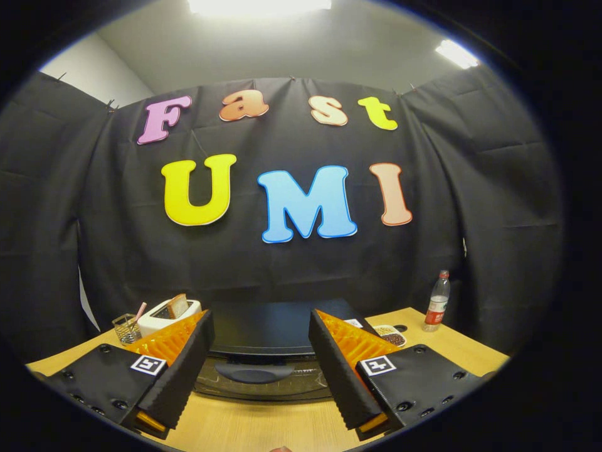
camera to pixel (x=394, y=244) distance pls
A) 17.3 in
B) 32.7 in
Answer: B
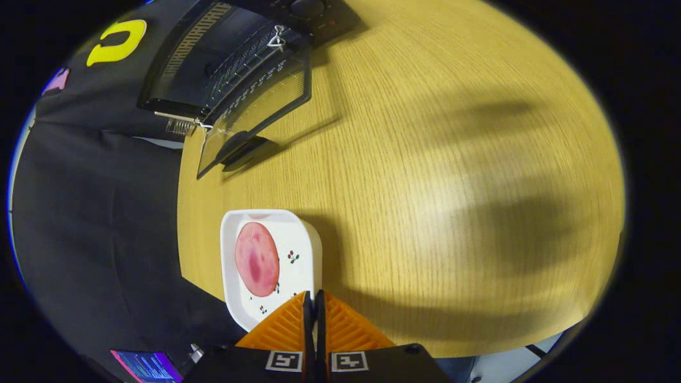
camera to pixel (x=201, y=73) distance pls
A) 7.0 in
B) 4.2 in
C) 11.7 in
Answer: C
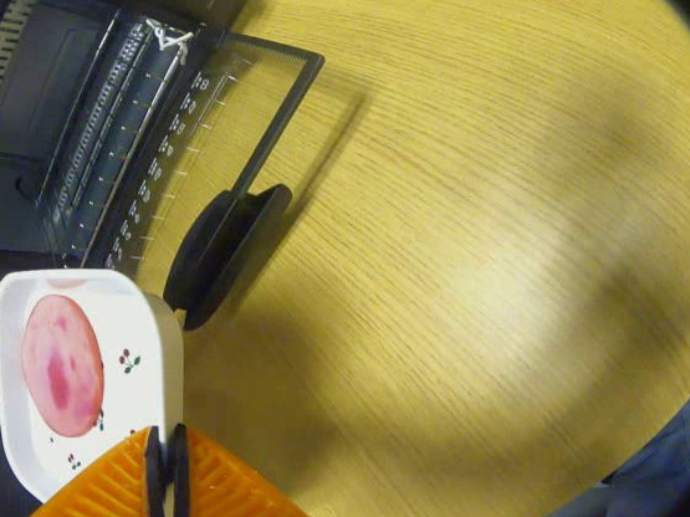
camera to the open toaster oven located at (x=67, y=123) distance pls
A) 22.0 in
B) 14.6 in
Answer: B
